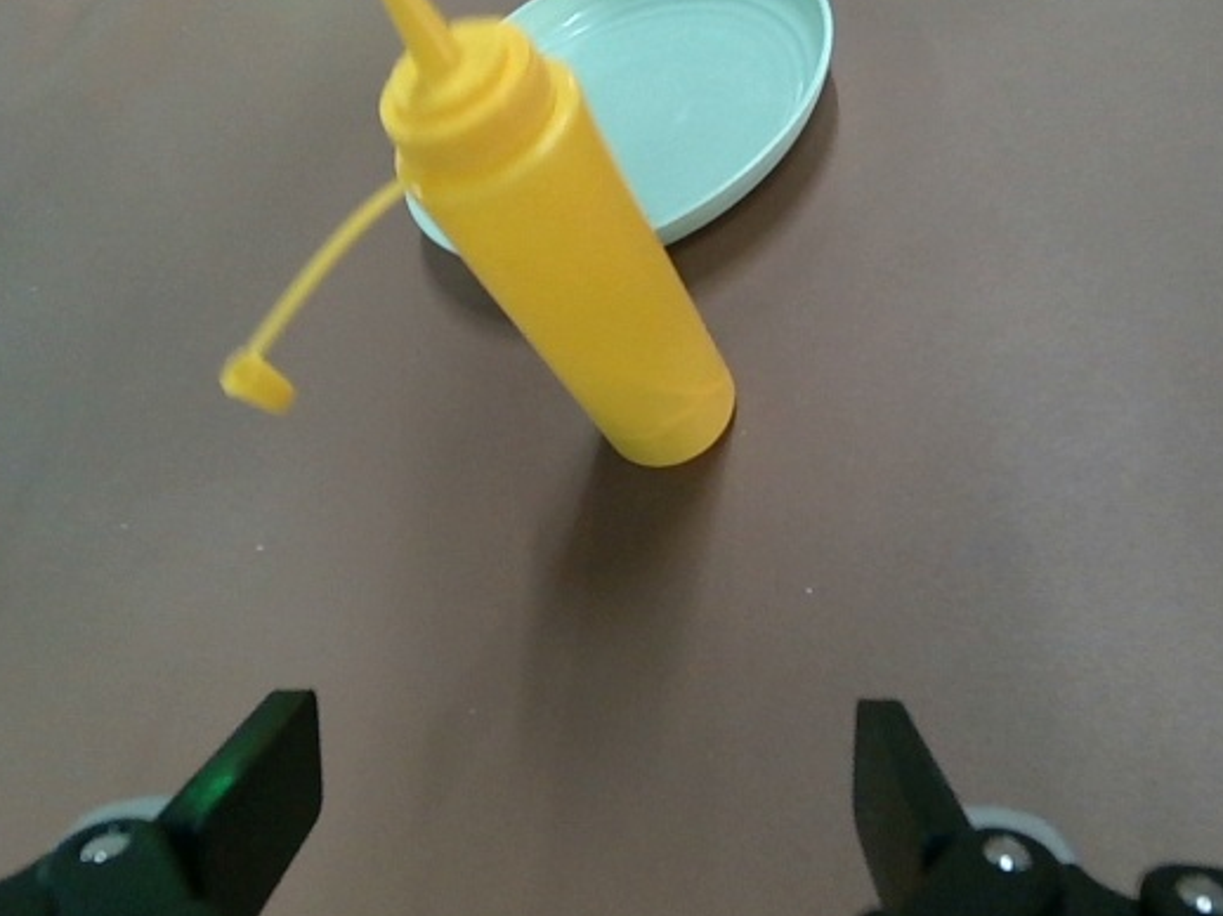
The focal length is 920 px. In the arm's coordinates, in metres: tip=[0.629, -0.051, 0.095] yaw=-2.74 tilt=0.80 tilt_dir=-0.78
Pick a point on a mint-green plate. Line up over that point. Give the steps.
Mint-green plate: at (700, 43)
Where the gripper would land: (744, 804)
Error right in the image ≈ 0.004 m
Error up in the image ≈ 0.322 m
Image right, in the arm's axes = (cos(yaw), sin(yaw)) = (cos(-2.74), sin(-2.74)) = (-0.920, -0.391)
Image up, in the arm's axes = (-sin(yaw), cos(yaw)) = (0.391, -0.920)
Move = error right × image right + error up × image up = 0.004 × (-0.920, -0.391) + 0.322 × (0.391, -0.920) = (0.122, -0.298) m
New position = tip + move = (0.629, -0.051) + (0.122, -0.298) = (0.751, -0.349) m
Distance to move = √(0.122² + (-0.298)²) = 0.322 m
Already lined up (within 0.02 m)? 0.322 ≥ 0.02, so no
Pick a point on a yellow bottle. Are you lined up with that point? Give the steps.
Yellow bottle: at (504, 156)
Where the gripper would land: (744, 804)
Error right in the image ≈ -0.006 m
Error up in the image ≈ 0.109 m
Image right, in the arm's axes = (cos(yaw), sin(yaw)) = (cos(-2.74), sin(-2.74)) = (-0.920, -0.391)
Image up, in the arm's axes = (-sin(yaw), cos(yaw)) = (0.391, -0.920)
Move = error right × image right + error up × image up = -0.006 × (-0.920, -0.391) + 0.109 × (0.391, -0.920) = (0.048, -0.098) m
New position = tip + move = (0.629, -0.051) + (0.048, -0.098) = (0.677, -0.149) m
Distance to move = √(0.048² + (-0.098)²) = 0.109 m
Lined up (within 0.02 m)? 0.109 ≥ 0.02, so no
